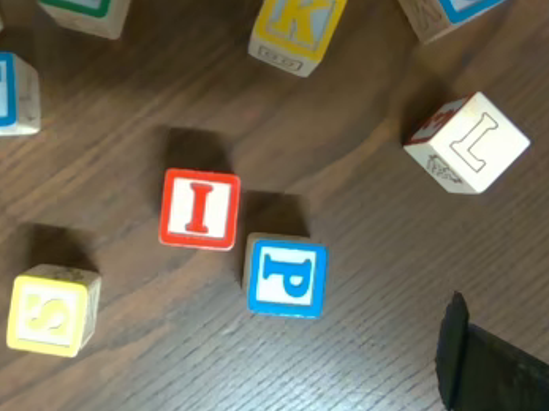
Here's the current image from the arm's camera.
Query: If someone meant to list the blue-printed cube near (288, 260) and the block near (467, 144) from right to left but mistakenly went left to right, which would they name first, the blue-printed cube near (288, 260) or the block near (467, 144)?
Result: the blue-printed cube
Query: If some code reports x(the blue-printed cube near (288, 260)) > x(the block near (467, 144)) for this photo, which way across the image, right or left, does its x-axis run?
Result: left
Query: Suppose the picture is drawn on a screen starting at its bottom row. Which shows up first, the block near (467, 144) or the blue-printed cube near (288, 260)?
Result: the blue-printed cube
